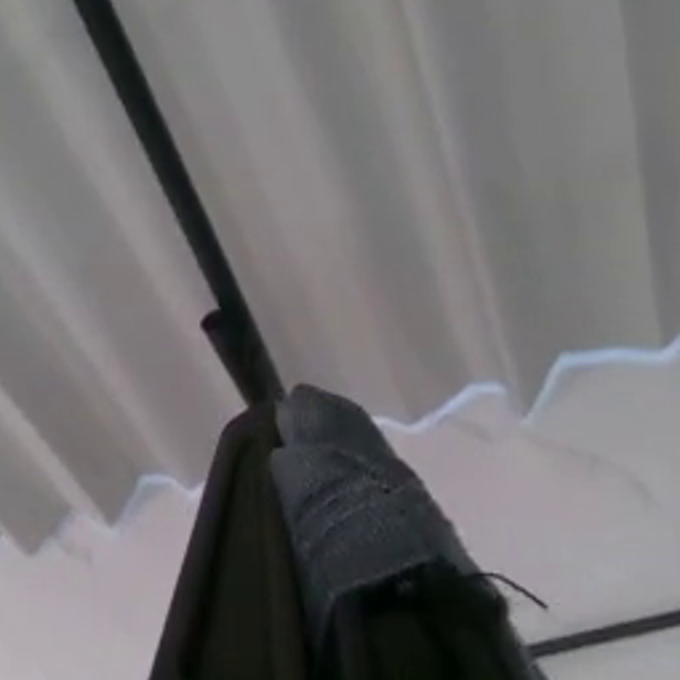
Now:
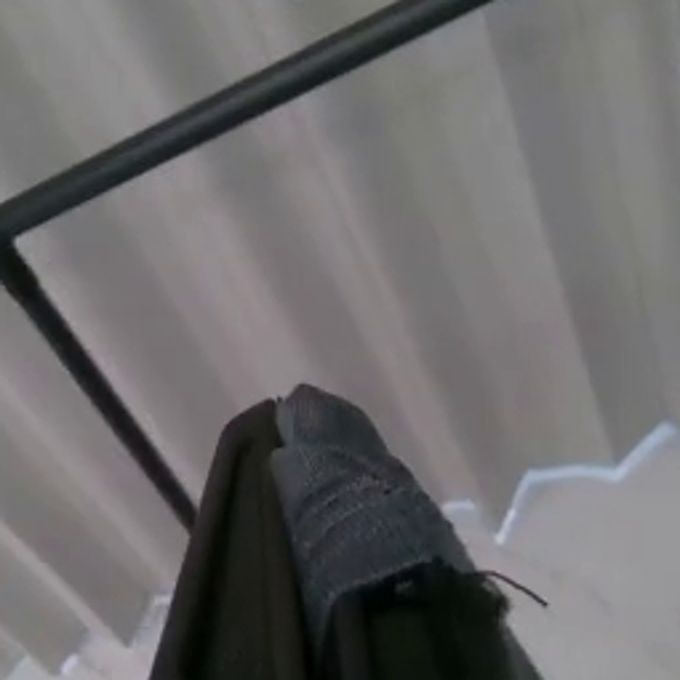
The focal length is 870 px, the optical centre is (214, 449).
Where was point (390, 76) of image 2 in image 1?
out of view
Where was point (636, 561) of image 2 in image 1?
out of view
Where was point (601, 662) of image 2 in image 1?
[639, 550]
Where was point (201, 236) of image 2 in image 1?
[227, 25]
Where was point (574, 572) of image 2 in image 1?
[611, 457]
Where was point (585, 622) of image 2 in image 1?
[622, 509]
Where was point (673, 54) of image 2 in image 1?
out of view
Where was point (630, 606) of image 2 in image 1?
[674, 493]
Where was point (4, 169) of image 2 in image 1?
out of view
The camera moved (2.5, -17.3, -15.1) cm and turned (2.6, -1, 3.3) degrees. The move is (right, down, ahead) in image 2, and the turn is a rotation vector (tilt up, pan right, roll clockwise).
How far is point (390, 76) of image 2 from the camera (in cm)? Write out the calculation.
In image 1: out of view, so can't triangulate
Depth by eye ≈ 110.3 cm
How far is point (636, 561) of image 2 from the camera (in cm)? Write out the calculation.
In image 1: out of view, so can't triangulate
Depth by eye ≈ 144.4 cm
